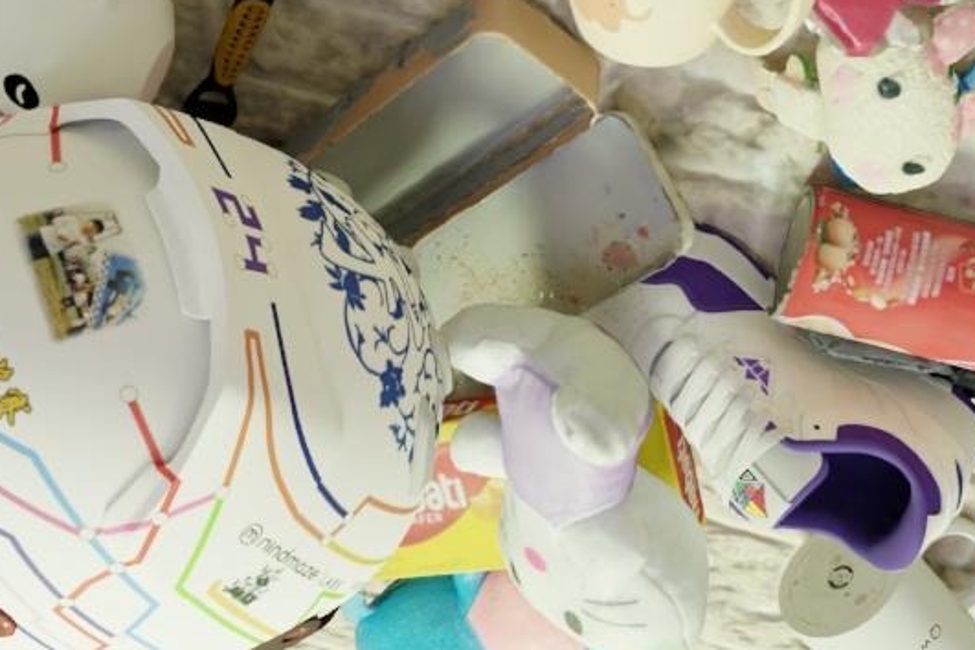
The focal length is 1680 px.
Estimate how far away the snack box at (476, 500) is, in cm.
94.0
